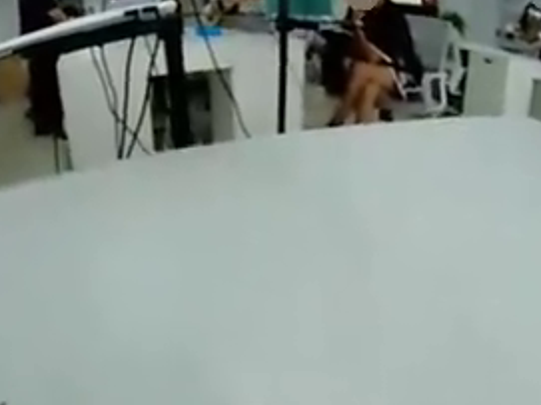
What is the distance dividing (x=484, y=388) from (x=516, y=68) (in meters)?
3.349

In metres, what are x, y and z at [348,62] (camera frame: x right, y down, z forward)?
(0.432, -0.766, 2.207)

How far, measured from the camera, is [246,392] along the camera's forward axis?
0.192 meters

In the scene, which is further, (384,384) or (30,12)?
(30,12)

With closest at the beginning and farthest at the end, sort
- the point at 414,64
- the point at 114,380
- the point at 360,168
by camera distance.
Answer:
the point at 114,380 < the point at 360,168 < the point at 414,64

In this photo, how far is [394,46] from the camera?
7.391 feet

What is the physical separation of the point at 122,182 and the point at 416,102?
7.401 ft

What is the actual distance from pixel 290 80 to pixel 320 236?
5.832 feet

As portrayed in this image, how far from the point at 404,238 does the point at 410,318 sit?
95mm

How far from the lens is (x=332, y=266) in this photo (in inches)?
11.43

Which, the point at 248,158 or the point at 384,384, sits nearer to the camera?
the point at 384,384

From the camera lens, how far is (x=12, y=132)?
3.271 m

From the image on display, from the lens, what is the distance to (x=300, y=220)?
348 millimetres

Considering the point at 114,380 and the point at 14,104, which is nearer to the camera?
the point at 114,380

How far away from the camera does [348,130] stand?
1.919 ft

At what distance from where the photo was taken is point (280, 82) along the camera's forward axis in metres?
1.759

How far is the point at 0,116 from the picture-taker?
12.400ft

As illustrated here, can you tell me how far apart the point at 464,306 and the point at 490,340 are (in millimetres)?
33

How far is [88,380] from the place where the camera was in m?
0.191

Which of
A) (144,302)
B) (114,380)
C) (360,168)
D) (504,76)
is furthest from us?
(504,76)

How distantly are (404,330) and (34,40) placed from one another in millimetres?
492

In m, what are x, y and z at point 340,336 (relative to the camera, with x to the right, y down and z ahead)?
(0.041, 0.075, 0.229)

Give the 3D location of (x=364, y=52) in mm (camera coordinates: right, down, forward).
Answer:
(516, -816, 2167)
